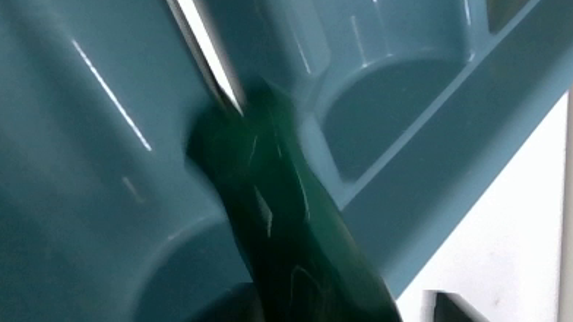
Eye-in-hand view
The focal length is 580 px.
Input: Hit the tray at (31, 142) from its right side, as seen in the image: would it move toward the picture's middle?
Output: no
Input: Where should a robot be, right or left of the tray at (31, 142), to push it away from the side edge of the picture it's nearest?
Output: left
